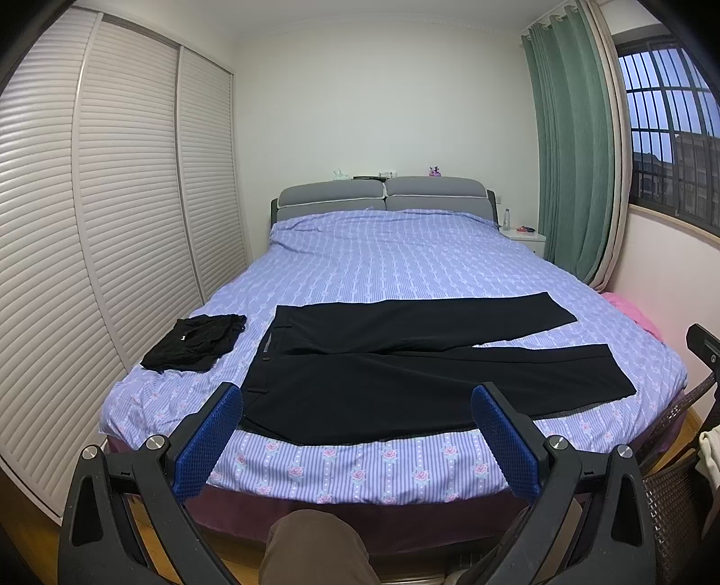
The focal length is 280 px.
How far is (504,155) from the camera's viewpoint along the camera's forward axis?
6.766 ft

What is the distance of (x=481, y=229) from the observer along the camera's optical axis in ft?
5.83

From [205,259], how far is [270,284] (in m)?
1.20

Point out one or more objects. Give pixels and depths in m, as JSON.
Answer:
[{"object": "bed", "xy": [405, 261], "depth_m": 1.217}, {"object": "small folded black garment", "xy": [195, 342], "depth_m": 0.669}]

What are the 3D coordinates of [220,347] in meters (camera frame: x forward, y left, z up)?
(0.667, 0.363, -0.110)

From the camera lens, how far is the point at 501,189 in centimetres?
220.6

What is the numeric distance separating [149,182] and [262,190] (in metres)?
1.35

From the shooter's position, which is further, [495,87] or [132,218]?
[495,87]

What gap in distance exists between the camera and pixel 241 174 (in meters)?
2.37

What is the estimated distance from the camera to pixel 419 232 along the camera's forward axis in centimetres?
166.7

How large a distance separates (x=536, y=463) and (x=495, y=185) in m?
2.73

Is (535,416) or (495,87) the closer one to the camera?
(535,416)

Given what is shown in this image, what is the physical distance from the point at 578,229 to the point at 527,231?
740mm

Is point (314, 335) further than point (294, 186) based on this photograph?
No

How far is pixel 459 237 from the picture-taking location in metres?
1.62

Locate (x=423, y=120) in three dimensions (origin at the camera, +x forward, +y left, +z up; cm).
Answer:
(203.4, -58.9, 166.3)

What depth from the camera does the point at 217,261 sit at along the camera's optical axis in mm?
2082

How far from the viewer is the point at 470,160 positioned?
7.010 feet
